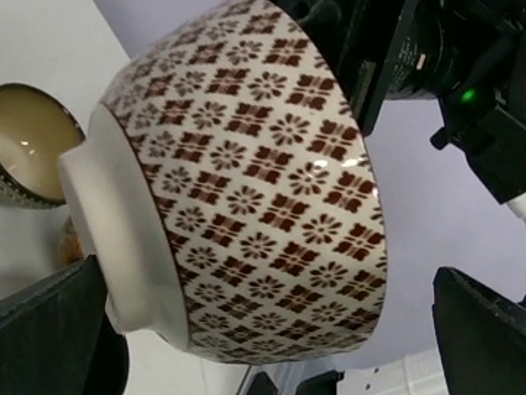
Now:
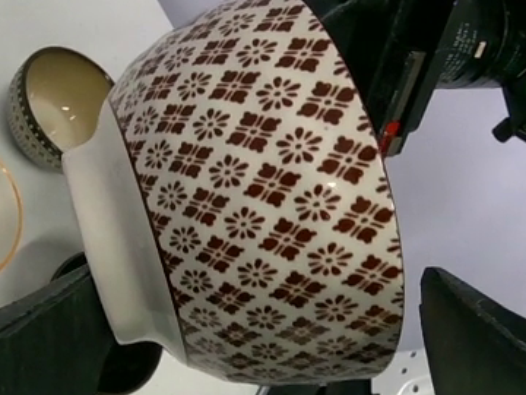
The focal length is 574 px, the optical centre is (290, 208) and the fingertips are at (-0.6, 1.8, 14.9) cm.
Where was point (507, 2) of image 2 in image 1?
[441, 21]
